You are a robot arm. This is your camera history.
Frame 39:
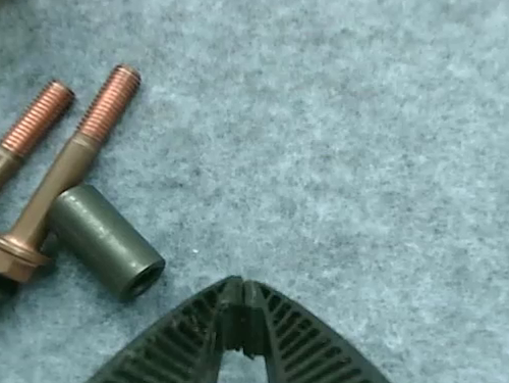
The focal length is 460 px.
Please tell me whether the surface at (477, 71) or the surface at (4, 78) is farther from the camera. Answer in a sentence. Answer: That would be the surface at (4, 78).
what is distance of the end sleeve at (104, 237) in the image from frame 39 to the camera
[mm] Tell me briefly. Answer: Roughly 135 mm from the viewpoint.
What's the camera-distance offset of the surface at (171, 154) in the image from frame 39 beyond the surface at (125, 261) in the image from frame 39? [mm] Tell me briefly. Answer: Something like 20 mm.
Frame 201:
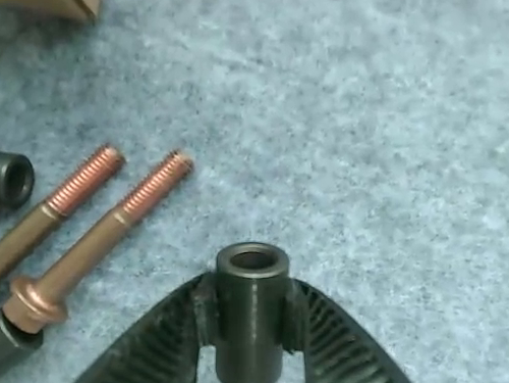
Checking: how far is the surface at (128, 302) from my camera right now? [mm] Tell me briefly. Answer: 158 mm from the camera.
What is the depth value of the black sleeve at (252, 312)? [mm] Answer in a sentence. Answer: I'd estimate 113 mm.
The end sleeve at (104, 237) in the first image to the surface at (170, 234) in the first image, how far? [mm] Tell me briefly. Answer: About 20 mm apart.
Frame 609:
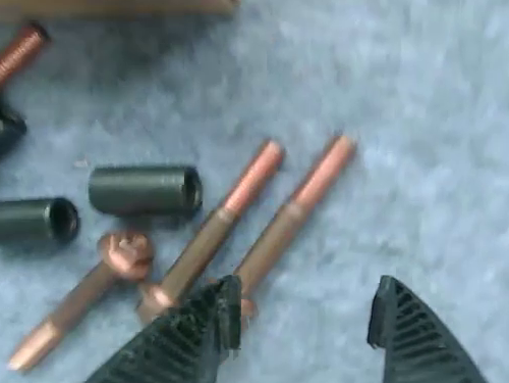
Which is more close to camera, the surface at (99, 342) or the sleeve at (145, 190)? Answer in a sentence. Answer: The sleeve at (145, 190) is closer to the camera.
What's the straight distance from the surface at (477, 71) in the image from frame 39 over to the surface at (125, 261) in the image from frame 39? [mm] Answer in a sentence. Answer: It comes to 122 mm.
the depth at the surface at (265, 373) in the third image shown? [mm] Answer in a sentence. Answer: The depth is 158 mm.
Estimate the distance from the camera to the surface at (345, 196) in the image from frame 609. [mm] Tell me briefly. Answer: About 150 mm.
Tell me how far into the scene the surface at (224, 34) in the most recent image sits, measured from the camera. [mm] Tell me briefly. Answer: 160 mm, roughly.
